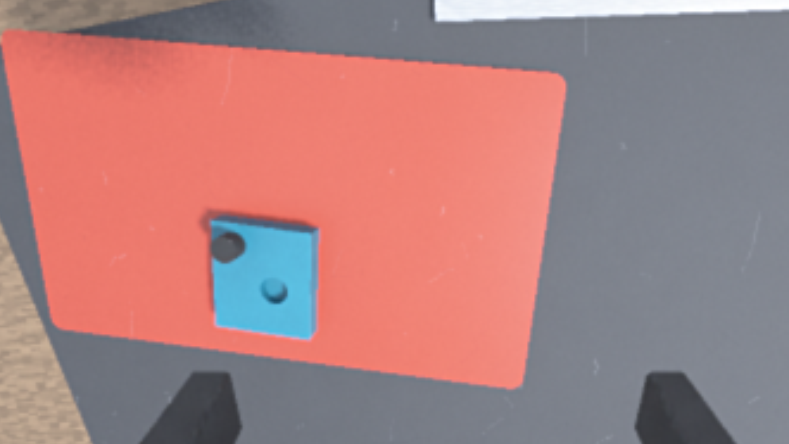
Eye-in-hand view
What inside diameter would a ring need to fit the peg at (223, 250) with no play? 0.019 m.
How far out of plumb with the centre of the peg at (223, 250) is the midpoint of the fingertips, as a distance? 0.185 m.
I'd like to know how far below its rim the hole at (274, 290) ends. 0.009 m.
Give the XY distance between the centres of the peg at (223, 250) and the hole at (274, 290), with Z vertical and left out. 0.043 m.
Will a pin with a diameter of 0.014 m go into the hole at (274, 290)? Yes.
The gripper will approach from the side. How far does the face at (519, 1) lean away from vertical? 90 degrees.
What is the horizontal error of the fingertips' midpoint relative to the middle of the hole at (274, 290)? 0.172 m.
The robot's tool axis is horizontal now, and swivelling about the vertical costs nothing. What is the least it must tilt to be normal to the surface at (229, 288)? 90 degrees.
